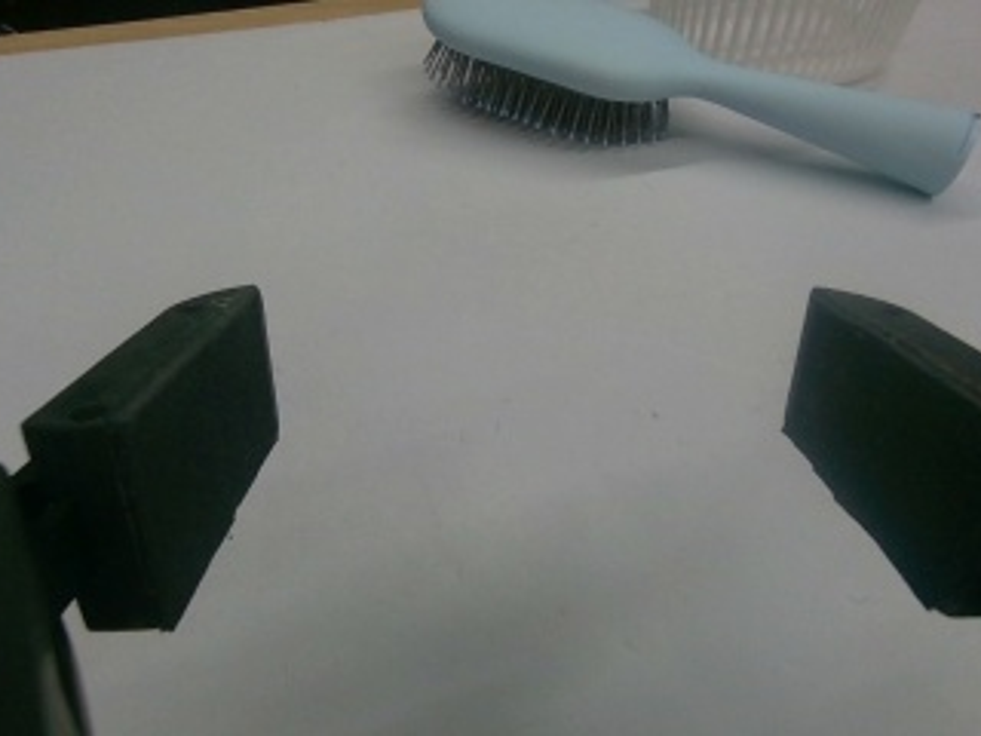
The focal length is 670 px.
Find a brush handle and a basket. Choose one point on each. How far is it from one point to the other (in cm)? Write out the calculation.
Brush handle: at (905, 136), depth ≈ 23.9 cm
Basket: at (820, 38), depth ≈ 29.3 cm
Difference in the image plane ≈ 6.3 cm
Depth difference = 29.3 − 23.9 = 5.4 cm
Distance = √(difference in the image plane² + depth difference²) = √(6.3² + 5.4²) = 8.3 cm
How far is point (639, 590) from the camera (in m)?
0.140
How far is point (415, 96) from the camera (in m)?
0.304
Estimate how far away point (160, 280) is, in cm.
20.7
